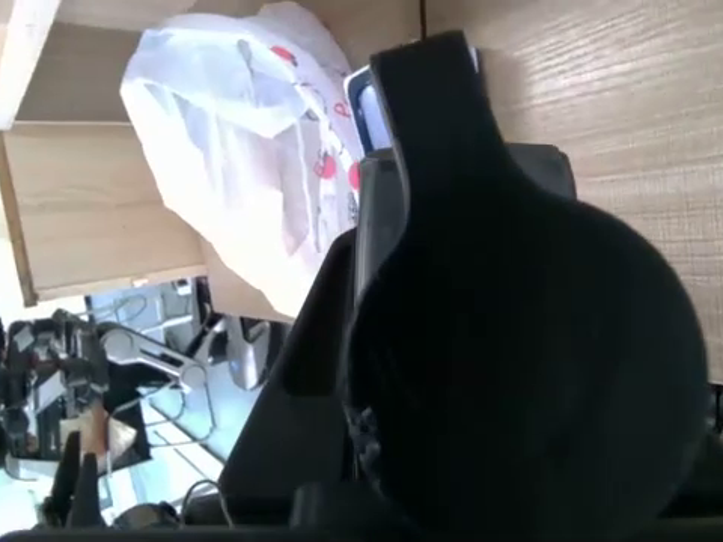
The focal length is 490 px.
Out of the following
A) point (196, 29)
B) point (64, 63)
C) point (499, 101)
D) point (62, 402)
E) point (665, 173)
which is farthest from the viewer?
point (62, 402)

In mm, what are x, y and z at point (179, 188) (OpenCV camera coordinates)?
(-185, -85, 523)

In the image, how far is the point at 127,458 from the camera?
2.840 metres

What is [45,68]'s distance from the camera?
72.5cm

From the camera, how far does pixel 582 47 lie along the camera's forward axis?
0.311 metres

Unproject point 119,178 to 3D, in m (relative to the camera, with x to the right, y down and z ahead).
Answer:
(-0.387, -0.149, 0.825)

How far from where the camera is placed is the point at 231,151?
591mm

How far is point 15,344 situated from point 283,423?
6.630ft

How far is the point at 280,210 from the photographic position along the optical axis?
0.636 metres

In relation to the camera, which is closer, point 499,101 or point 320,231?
point 499,101

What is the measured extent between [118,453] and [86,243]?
242.5 cm

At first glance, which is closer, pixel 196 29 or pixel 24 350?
pixel 196 29

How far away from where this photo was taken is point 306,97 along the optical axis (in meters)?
0.445

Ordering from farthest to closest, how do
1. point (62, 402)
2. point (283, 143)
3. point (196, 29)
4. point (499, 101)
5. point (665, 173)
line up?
point (62, 402), point (283, 143), point (196, 29), point (499, 101), point (665, 173)

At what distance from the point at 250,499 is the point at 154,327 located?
3433 millimetres

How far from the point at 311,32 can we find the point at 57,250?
21.43 inches

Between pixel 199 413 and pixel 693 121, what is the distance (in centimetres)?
340.2

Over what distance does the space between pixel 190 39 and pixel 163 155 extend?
12.1 centimetres

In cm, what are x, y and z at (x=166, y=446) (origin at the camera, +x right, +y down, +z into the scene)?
(-132.3, 120.1, 348.2)

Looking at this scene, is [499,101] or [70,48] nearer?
[499,101]

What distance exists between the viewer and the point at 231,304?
32.23 inches

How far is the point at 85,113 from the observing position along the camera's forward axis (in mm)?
760

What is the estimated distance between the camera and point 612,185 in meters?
0.312
